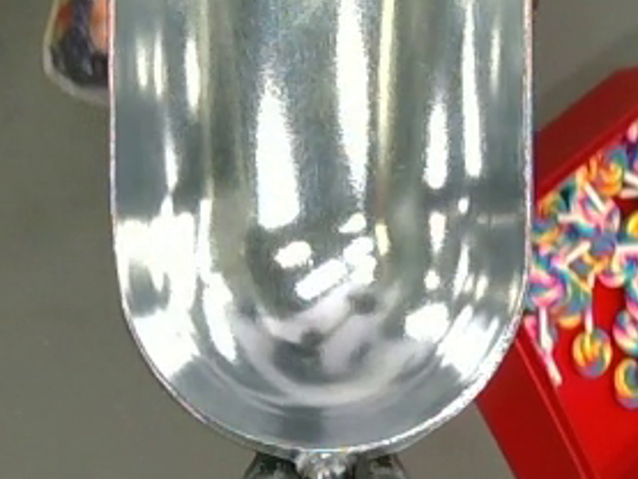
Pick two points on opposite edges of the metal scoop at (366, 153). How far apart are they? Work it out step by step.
Actual span: about 5.8 cm
Opposite edges: (113, 156), (528, 152)
Span in pixels = sqrt((528 - 113)^2 + (156 - 152)^2) = 415 px
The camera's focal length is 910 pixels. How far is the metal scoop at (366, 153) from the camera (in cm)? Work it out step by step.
Depth = focal length * actual span / span in pixels = 910 * 5.8 / 415 = 12.7 cm
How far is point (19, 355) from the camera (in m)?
0.321
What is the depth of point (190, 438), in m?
0.357
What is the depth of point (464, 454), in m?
0.432
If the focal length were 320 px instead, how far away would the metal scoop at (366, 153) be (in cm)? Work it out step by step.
Depth = focal length * actual span / span in pixels = 320 * 5.8 / 415 = 4.5 cm
